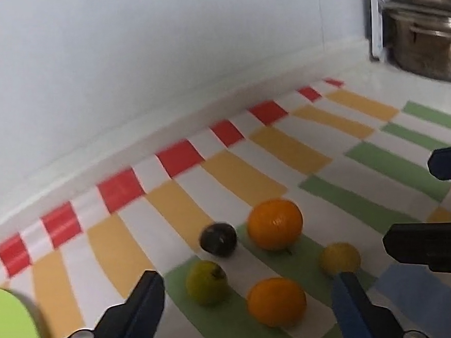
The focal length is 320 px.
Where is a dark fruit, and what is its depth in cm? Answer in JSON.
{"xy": [218, 239], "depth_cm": 22.3}
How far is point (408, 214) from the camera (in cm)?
23.5
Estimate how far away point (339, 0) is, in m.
0.445
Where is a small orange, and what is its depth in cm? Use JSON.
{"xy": [275, 302], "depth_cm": 17.2}
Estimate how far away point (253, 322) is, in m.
0.188
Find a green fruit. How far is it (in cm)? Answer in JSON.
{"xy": [206, 283], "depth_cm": 19.2}
